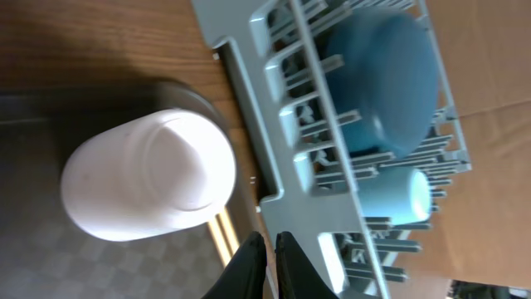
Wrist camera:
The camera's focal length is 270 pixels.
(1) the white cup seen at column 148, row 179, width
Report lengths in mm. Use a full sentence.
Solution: Side to side, the width of the white cup seen at column 148, row 179 is about 54 mm.
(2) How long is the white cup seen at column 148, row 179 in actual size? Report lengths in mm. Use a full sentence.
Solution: Measured end to end, the white cup seen at column 148, row 179 is approximately 103 mm.
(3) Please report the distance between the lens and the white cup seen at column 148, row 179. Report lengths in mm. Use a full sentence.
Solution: The camera sees the white cup seen at column 148, row 179 at a depth of 113 mm.
